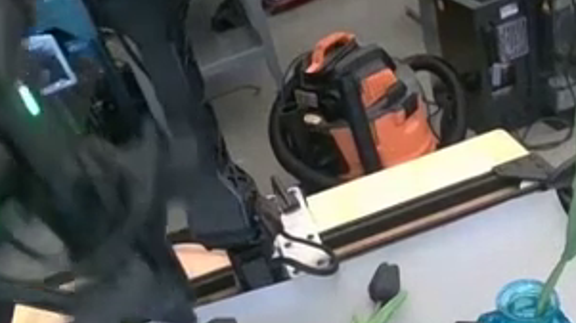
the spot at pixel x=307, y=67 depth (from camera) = 198.9 cm
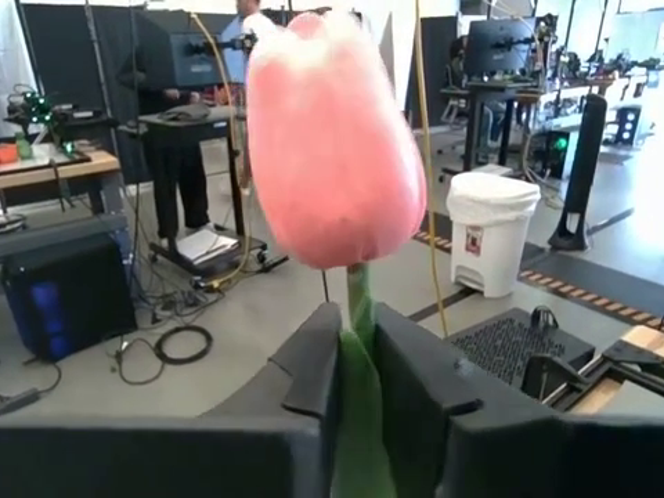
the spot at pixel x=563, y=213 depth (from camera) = 308.4 cm
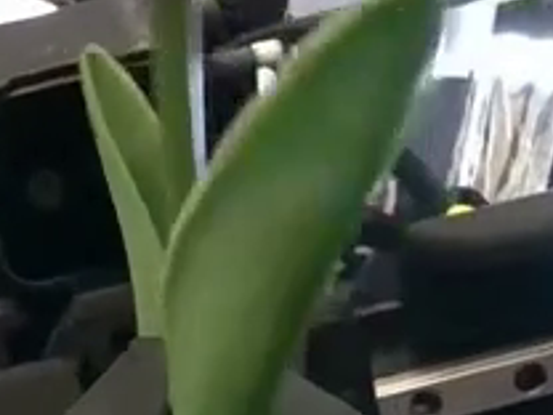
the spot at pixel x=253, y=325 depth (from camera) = 7.6 cm
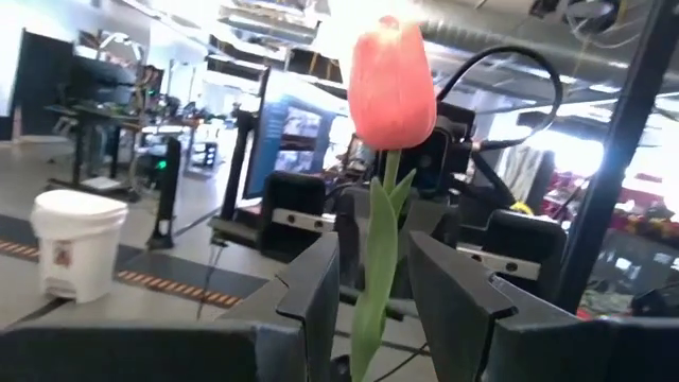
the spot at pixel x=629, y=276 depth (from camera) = 290.5 cm
